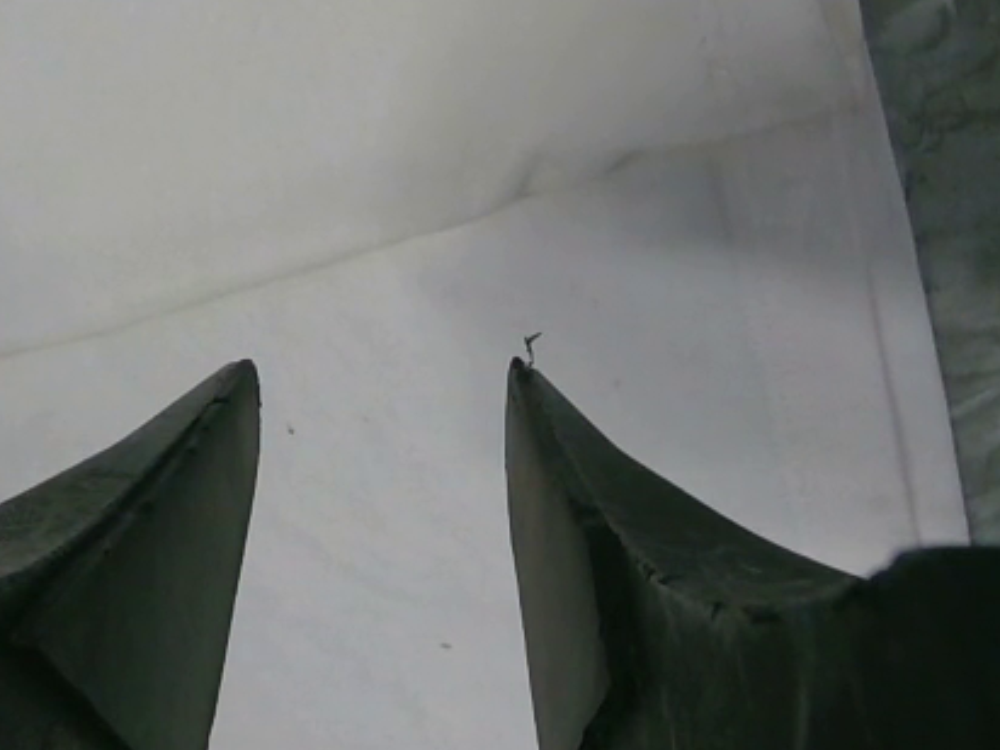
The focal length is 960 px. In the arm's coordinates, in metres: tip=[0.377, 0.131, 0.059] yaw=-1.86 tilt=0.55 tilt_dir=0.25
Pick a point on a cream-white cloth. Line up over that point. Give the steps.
Cream-white cloth: pixel (358, 42)
Where the gripper would land: (458, 274)
Error right in the image: about -0.019 m
Error up in the image: about 0.044 m
Image right, in the arm's axes = (cos(yaw), sin(yaw)) = (cos(-1.86), sin(-1.86)) = (-0.285, -0.958)
Image up, in the arm's axes = (-sin(yaw), cos(yaw)) = (0.958, -0.285)
Move = error right * image right + error up * image up = -0.019 * (-0.285, -0.958) + 0.044 * (0.958, -0.285) = (0.048, 0.006) m
Target = tip + move = (0.377, 0.131) + (0.048, 0.006) = (0.425, 0.137) m
Length of the move = sqrt(0.048^2 + 0.006^2) = 0.048 m
Already lined up (within 0.02 m)? 0.048 >= 0.02, so no
